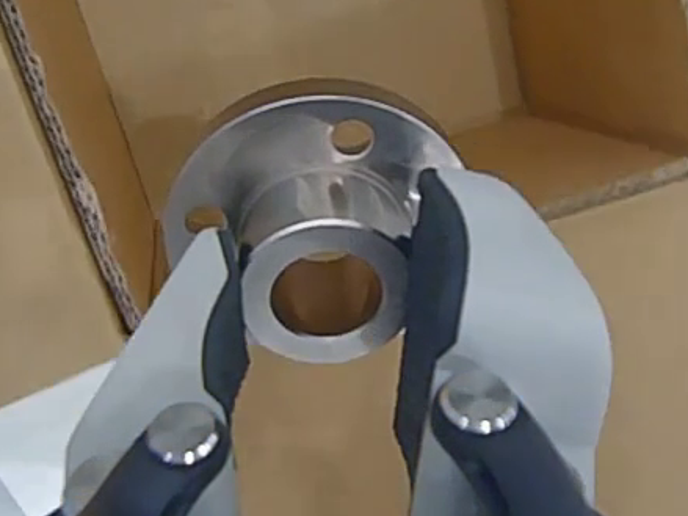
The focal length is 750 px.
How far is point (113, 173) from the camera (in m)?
0.31
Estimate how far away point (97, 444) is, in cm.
8.9
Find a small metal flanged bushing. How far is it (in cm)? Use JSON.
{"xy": [314, 168], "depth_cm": 12.5}
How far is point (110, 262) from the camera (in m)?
0.25
